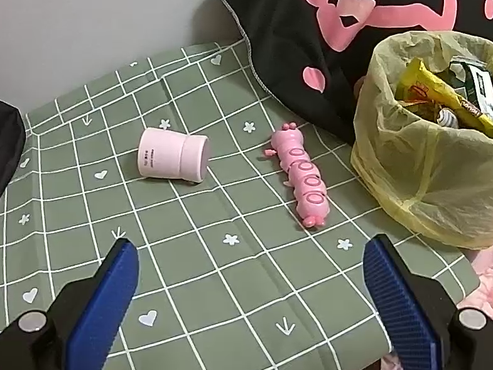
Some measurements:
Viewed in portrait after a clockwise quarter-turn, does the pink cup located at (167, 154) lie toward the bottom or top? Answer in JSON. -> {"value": "top"}
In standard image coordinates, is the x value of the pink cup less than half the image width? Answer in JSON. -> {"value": "yes"}
